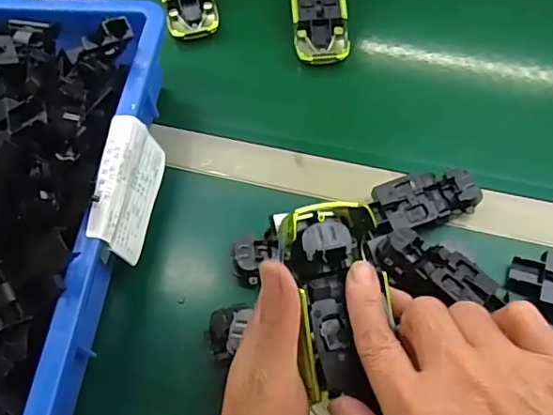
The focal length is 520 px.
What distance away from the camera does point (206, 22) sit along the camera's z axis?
55.7 cm

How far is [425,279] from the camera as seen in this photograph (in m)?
0.356

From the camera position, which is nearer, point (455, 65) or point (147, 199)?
point (147, 199)

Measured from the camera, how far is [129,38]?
1.404 feet

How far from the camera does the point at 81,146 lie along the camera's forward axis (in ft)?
1.343

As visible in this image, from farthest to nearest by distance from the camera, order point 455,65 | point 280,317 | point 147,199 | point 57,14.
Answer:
point 455,65, point 57,14, point 147,199, point 280,317

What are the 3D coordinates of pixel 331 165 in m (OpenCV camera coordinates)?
(0.049, -0.037, 0.461)

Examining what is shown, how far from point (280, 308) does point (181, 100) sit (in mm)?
348

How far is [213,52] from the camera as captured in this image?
0.550m

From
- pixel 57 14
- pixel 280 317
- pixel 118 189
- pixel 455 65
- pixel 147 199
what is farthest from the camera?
pixel 455 65

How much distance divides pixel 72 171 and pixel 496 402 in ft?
1.092

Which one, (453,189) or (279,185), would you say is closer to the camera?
(453,189)

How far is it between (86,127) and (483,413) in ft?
1.115

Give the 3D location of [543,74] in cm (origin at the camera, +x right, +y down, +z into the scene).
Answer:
(25.9, -12.9, 50.3)

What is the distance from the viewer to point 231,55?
54.9 centimetres

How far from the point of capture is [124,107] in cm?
40.2

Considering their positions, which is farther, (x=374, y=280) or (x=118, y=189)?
(x=118, y=189)

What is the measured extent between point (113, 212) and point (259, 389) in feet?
0.600

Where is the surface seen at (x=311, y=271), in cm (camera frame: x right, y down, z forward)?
(1.8, 3.3, 27.1)

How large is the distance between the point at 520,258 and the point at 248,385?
10.02 inches

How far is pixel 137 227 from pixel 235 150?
0.117 meters

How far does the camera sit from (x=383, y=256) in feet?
1.250

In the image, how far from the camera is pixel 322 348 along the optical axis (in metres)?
0.252
